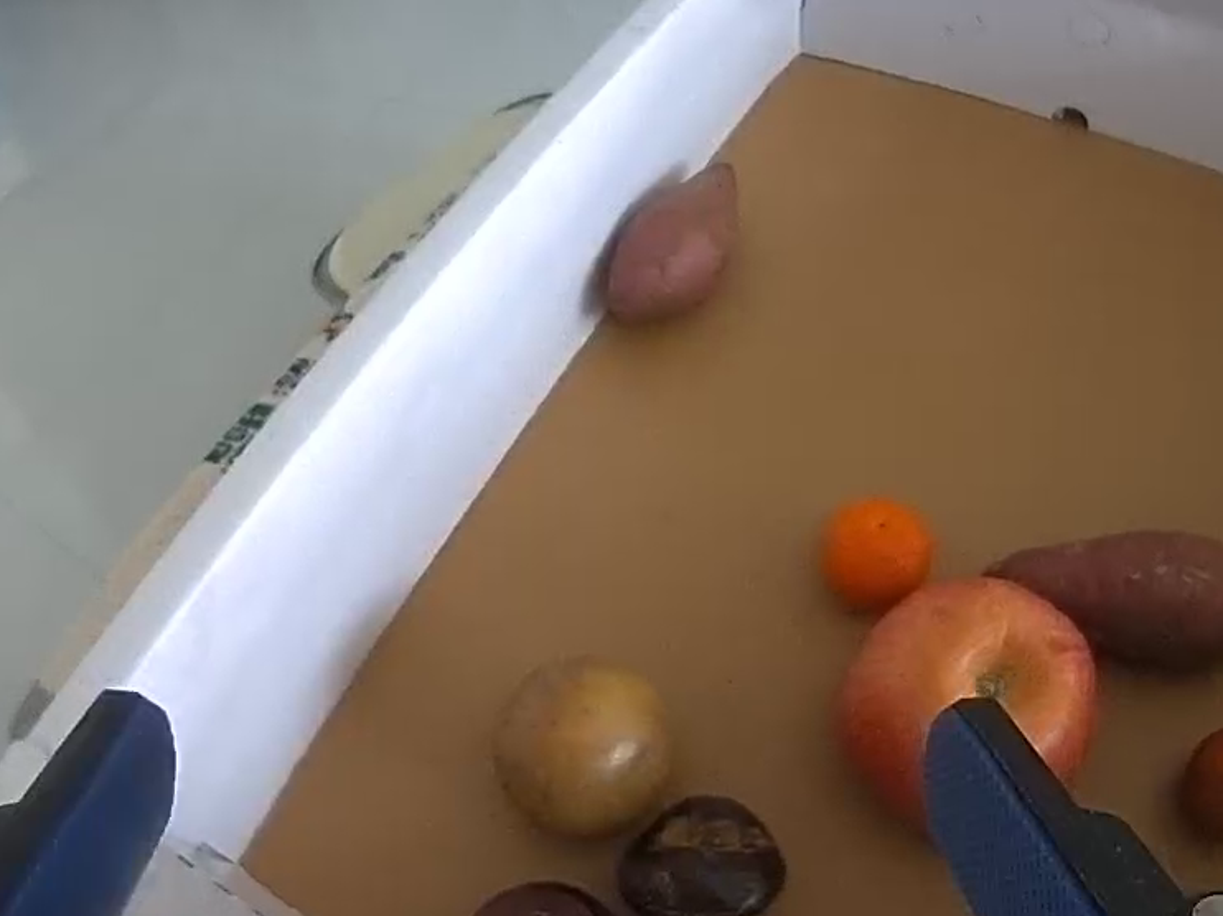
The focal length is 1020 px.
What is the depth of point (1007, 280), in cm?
36.5
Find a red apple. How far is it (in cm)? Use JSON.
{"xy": [917, 668], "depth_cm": 22.6}
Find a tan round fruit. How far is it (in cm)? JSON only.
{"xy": [581, 747], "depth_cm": 23.8}
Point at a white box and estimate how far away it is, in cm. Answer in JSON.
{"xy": [388, 420], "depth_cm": 26.5}
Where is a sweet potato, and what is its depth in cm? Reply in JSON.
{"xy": [1129, 598], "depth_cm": 24.4}
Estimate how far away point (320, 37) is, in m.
1.657
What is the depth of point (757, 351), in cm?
35.8
